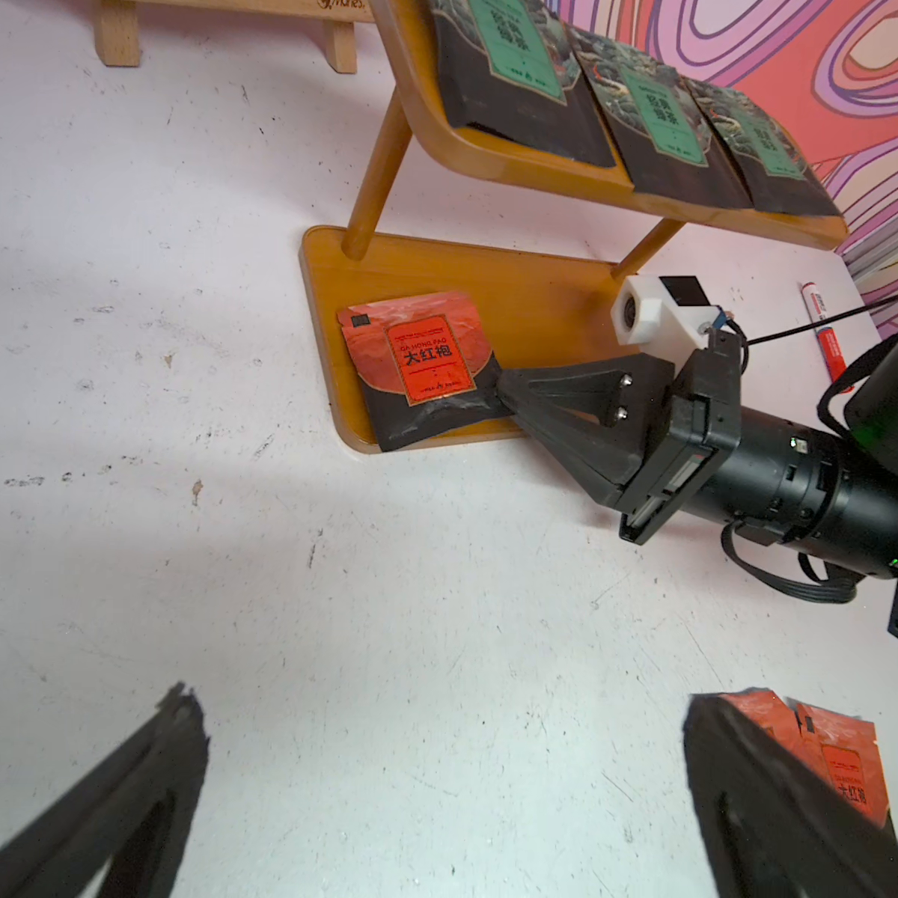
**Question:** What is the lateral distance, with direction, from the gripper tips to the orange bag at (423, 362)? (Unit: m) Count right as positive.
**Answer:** -0.011

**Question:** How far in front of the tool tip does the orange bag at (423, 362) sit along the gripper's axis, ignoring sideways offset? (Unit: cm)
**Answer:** 19.8

